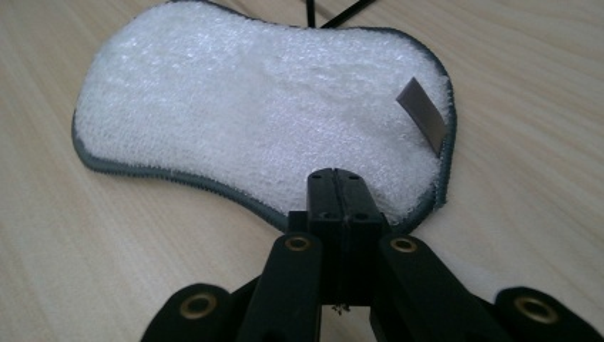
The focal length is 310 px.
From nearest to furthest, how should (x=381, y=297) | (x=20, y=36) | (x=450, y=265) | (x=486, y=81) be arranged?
(x=381, y=297), (x=450, y=265), (x=486, y=81), (x=20, y=36)

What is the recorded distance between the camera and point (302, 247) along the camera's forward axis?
0.227ft

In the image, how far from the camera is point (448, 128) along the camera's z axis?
0.13 m

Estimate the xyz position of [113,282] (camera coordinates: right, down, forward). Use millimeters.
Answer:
(-72, 43, 118)

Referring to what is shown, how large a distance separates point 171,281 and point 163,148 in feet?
0.17

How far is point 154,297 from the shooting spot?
11.5cm

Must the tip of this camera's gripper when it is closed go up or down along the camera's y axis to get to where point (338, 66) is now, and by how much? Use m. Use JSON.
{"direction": "up", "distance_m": 0.052}

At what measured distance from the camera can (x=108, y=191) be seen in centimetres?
13.5

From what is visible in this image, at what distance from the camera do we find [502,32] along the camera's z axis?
15.4 cm

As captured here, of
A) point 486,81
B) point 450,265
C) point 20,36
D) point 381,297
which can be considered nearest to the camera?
point 381,297

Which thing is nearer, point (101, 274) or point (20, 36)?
point (101, 274)

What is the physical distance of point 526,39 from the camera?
0.15 meters

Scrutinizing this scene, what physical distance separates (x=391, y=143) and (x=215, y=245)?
80 mm

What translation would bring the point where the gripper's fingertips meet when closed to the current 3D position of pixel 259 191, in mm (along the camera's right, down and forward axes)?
(-25, 2, 9)

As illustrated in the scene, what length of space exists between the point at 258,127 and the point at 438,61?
0.09 m

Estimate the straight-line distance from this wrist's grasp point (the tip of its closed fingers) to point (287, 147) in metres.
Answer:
0.02

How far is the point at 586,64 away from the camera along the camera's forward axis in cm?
14.2

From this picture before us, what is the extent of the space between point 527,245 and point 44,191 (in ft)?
0.66

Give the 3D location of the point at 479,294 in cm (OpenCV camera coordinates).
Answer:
(6.2, 4.3, 10.7)

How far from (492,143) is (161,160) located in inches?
5.45

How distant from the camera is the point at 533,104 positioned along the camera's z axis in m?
0.14

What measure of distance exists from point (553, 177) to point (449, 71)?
63 millimetres

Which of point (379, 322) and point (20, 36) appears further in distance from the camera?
point (20, 36)

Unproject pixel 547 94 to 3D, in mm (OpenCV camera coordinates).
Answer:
(110, -34, 137)

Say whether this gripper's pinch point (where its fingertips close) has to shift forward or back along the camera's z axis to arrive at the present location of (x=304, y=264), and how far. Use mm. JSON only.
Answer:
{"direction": "back", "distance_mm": 49}

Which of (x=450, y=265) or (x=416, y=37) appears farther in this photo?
(x=416, y=37)

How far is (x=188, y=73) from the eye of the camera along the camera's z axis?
0.14m
